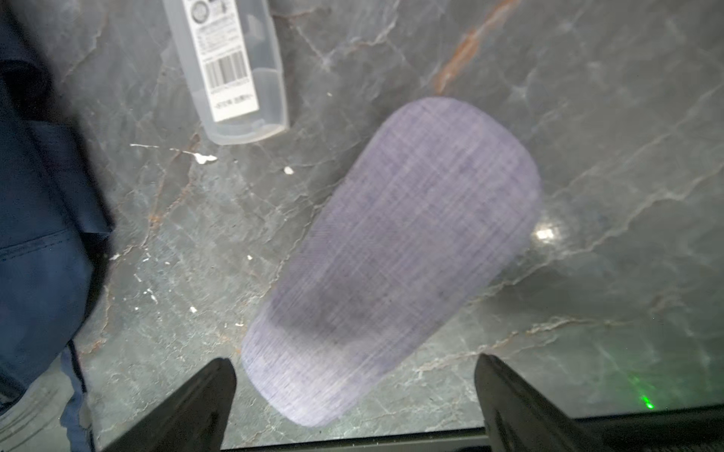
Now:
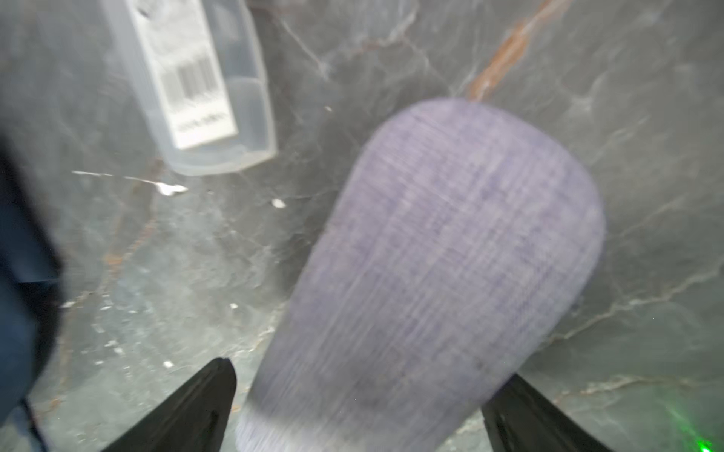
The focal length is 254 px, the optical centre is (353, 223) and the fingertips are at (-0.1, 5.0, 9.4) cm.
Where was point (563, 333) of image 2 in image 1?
[511, 280]
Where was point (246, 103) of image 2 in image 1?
[267, 87]
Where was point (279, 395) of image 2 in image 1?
[287, 307]
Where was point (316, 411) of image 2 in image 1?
[315, 320]
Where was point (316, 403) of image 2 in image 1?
[316, 314]
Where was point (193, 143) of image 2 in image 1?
[226, 117]
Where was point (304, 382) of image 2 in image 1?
[309, 297]
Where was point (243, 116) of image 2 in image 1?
[264, 97]
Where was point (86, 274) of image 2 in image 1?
[132, 231]
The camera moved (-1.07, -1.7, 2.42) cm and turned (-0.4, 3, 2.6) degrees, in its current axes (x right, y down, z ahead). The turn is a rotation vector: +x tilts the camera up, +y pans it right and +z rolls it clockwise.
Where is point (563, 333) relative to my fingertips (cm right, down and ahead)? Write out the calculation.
In image 1: (511, 280)
Lens distortion: small
Corrected for the turn = (511, 280) rotated by (0.4, -3, -2.6) degrees = (495, 270)
Disparity in x = 495 - 563 = -68 px
Pixels from centre = 495 - 353 = 142 px
Depth = (focal length * move right - pixels from centre * move ahead) / disparity = (254 * (-1.07) - 142 * 2.42) / (-68) = (-271.78 - 343.64) / (-68) = -615.42 / (-68) = 9.1 cm
Right of the camera ~ 7.5 cm
Down from the camera ~ 3.7 cm
From the fingertips = (right, down, depth) - fingertips = (7.5, 3.7, 9.1) - (-0.1, 5.0, 9.4) = (7.6, -1.3, -0.3) cm
Between the fingers? no
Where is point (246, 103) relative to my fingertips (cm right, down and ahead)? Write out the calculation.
In image 1: (267, 87)
Lens distortion: small, but non-square pixels can throw off triangulation
Depth ~ 7.8 cm
Right of the camera ~ -3.3 cm
Down from the camera ~ -3.5 cm
From the fingertips = (right, down, depth) - fingertips = (-3.3, -3.5, 7.8) - (-0.1, 5.0, 9.4) = (-3.2, -8.5, -1.6) cm
Between the fingers? no
